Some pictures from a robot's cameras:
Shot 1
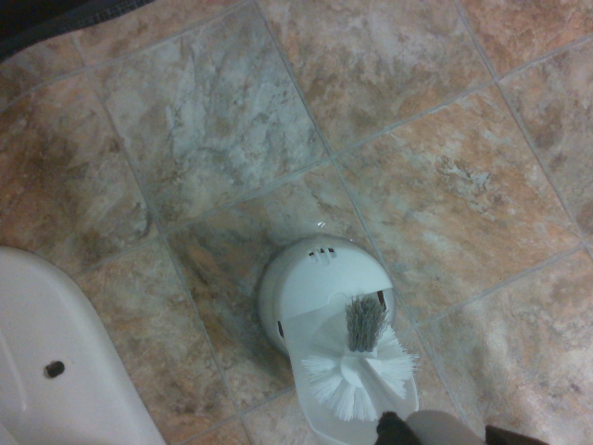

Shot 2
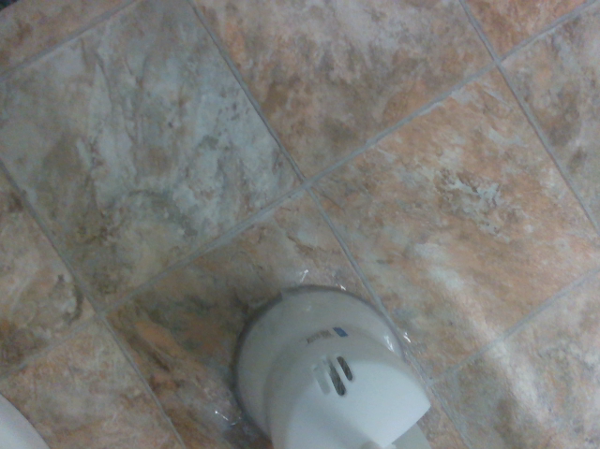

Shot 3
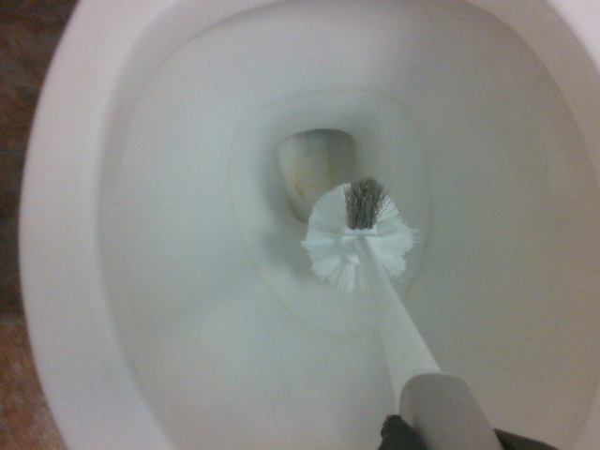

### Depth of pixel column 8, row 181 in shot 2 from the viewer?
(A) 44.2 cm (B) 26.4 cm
A

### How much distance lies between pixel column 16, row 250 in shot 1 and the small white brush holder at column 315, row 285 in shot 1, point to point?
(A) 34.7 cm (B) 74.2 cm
A

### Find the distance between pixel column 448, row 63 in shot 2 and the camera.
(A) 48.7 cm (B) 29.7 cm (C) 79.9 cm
A

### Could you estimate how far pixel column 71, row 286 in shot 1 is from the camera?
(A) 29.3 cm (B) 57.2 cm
B

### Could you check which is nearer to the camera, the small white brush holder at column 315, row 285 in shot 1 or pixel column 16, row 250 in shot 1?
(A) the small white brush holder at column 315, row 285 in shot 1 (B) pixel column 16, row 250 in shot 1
A

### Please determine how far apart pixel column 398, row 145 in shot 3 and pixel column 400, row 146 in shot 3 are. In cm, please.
0.3 cm

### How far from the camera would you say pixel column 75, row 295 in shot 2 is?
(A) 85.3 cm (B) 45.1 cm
B

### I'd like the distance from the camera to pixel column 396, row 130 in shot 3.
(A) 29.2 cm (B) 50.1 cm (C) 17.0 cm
B

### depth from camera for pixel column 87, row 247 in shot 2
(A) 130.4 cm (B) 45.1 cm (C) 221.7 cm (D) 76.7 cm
B

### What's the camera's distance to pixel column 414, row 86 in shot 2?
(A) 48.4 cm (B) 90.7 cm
A

